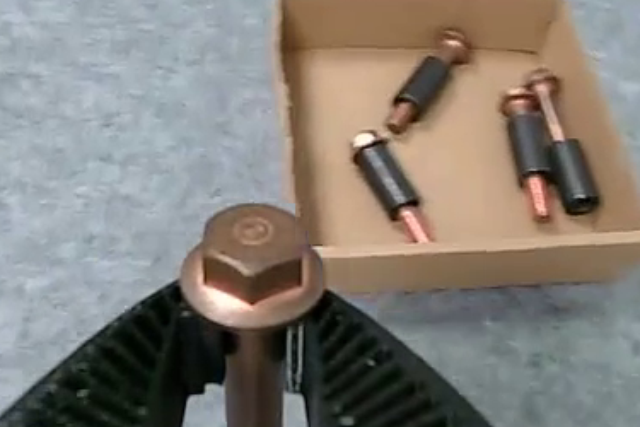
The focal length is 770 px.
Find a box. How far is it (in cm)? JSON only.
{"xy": [350, 40], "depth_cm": 40.6}
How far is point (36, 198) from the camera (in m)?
0.377
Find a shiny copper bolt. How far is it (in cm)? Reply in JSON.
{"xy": [425, 82], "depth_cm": 38.8}
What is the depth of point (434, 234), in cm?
34.9
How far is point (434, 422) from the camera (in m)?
0.095
